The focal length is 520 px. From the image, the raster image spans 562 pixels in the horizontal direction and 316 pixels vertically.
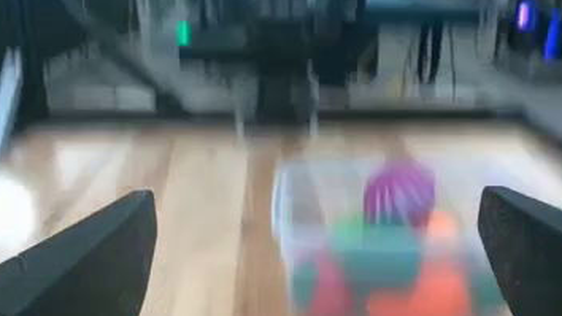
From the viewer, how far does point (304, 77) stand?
0.76 meters

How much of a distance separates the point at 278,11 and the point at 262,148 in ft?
0.60

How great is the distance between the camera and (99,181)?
1.920ft

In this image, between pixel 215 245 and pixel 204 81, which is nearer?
pixel 215 245

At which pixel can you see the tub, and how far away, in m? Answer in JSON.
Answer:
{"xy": [388, 251], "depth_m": 0.326}

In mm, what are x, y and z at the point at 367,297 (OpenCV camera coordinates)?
(57, 92, 353)

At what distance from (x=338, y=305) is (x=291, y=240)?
2.63 inches

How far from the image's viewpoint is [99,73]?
0.78 m

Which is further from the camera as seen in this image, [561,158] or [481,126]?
[481,126]

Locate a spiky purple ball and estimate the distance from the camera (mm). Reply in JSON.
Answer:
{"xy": [400, 194], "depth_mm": 374}

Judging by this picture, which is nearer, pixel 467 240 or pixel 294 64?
pixel 467 240

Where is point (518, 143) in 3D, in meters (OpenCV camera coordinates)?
(0.323, -0.020, 0.709)

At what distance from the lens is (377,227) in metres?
0.38

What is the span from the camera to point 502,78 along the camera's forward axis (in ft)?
13.95

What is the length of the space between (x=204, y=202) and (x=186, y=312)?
17.3cm

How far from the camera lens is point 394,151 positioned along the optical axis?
26.83 inches

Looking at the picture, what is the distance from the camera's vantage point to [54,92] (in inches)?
30.88

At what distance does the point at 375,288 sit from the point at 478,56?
197.89 inches

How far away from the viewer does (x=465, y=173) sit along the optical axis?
23.99 inches
